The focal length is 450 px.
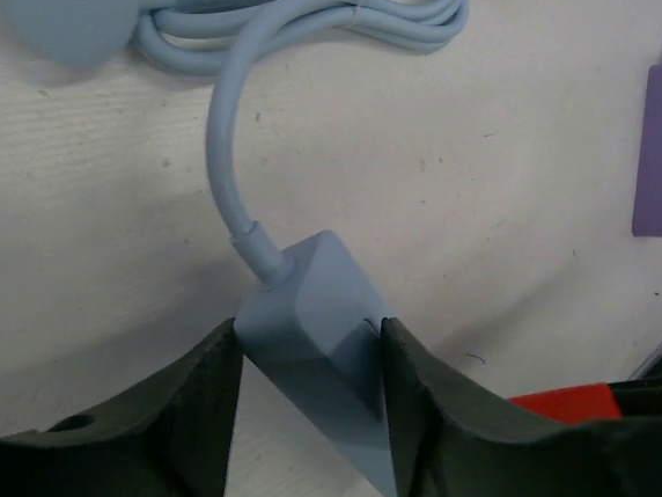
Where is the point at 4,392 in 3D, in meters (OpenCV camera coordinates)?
(-0.108, 0.047, 0.149)

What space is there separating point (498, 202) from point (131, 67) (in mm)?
226

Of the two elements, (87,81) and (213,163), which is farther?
(87,81)

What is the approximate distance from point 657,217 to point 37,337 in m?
0.467

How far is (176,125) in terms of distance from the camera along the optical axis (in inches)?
6.81

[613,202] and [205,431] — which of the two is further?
[613,202]

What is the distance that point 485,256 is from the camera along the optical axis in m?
0.290

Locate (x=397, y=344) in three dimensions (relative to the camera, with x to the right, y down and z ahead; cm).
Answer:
(1.7, 2.5, 11.6)

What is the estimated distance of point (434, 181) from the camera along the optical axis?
25.6 centimetres

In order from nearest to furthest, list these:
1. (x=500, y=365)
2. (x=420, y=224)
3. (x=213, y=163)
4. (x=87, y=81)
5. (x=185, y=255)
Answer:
(x=213, y=163) < (x=87, y=81) < (x=185, y=255) < (x=420, y=224) < (x=500, y=365)

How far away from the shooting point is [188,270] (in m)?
0.181

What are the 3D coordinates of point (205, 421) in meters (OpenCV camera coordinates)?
(-0.027, 0.037, 0.096)

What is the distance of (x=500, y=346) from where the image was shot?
31.0 cm

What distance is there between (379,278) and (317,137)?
0.263ft

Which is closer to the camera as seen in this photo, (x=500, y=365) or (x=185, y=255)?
(x=185, y=255)

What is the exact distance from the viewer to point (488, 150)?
0.282 meters

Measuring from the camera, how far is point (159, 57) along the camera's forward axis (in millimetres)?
163

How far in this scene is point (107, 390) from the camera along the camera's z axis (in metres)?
0.167

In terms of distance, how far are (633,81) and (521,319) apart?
0.245m

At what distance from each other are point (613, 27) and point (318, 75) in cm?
29.8

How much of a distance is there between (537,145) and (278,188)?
0.678 ft

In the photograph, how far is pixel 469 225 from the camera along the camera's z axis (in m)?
0.278

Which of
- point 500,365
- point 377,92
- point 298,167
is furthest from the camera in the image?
point 500,365
